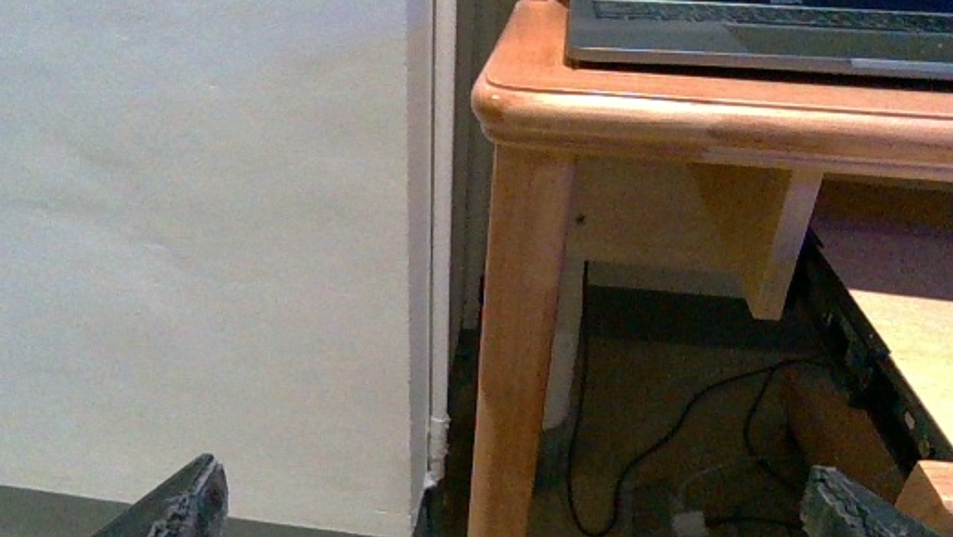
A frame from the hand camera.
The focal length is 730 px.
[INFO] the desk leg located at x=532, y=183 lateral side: right
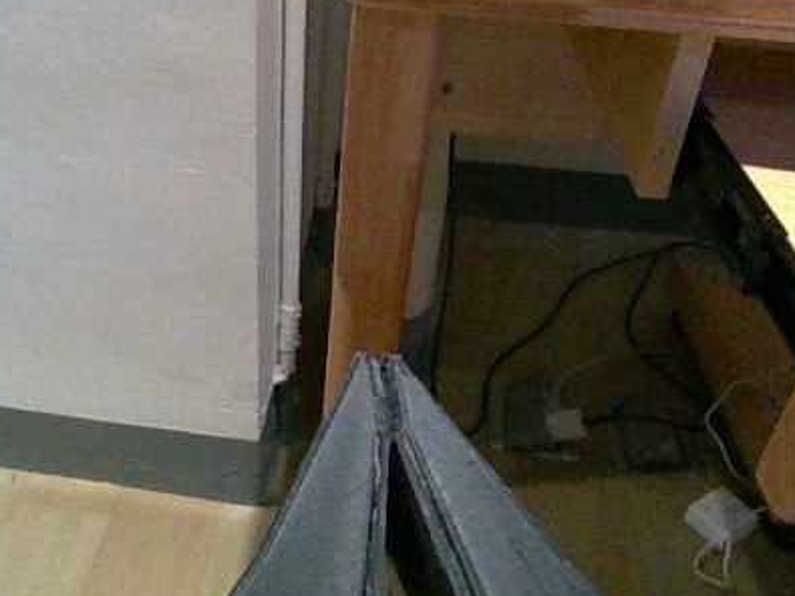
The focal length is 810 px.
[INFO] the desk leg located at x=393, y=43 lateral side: right
